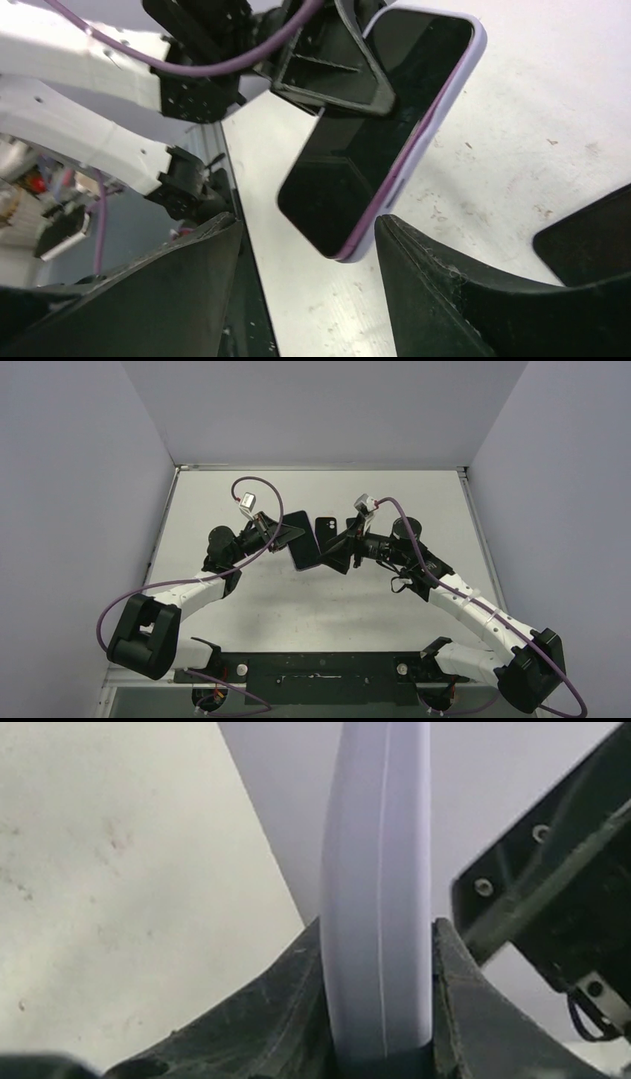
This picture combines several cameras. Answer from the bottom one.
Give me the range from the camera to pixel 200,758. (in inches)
27.6 in

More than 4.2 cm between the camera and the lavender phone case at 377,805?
yes

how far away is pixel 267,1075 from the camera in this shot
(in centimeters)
7.4 cm

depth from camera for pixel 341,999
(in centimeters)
8.6 cm

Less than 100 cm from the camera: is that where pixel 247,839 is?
yes

